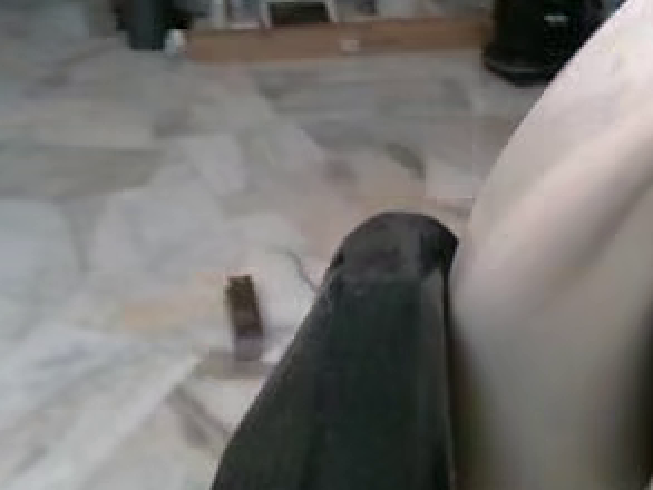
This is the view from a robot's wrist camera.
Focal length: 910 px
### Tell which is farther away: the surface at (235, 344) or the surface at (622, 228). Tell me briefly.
Farther: the surface at (235, 344)

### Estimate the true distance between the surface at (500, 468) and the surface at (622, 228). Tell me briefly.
About 2.8 centimeters.

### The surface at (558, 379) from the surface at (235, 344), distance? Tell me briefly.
That's roughly 140.5 centimeters.

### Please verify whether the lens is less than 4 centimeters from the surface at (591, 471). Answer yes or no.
no

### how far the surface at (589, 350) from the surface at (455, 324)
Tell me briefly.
About 1.2 centimeters.

